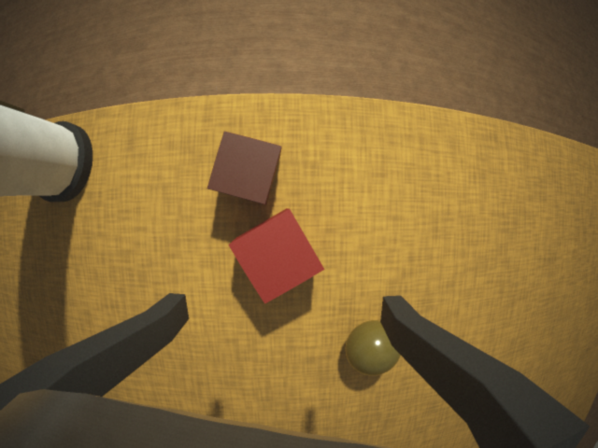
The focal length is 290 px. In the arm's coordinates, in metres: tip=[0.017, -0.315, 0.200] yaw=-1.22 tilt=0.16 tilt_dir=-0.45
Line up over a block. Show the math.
Block: at (276, 256)
Going straight down, the gripper lands at: (277, 260)
Gap right in the picture ≈ -0.001 m
Gap up in the picture ≈ 0.004 m
Picture right, in the arm's axes = (cos(yaw), sin(yaw)) = (cos(-1.22), sin(-1.22)) = (0.344, -0.939)
Picture up, in the arm's axes = (-sin(yaw), cos(yaw)) = (0.939, 0.344)
Move = gap right * picture right + gap up * picture up = -0.001 * (0.344, -0.939) + 0.004 * (0.939, 0.344) = (0.003, 0.002) m
New position = tip + move = (0.017, -0.315) + (0.003, 0.002) = (0.020, -0.313) m
Length of the move = sqrt(0.003^2 + 0.002^2) = 0.004 m
Lined up to begin with (within 0.02 m)? 0.004 < 0.02, so yes
